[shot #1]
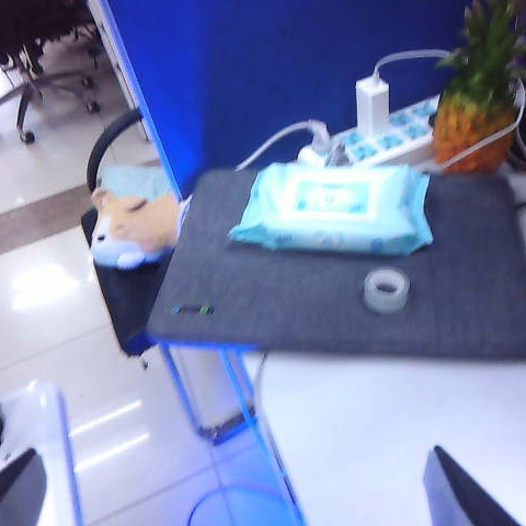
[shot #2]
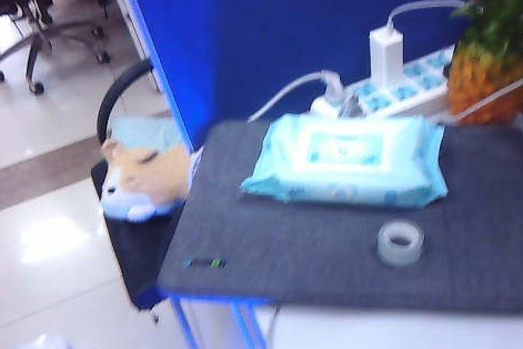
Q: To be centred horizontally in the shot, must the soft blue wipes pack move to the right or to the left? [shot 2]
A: Left
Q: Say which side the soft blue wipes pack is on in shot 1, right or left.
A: Right
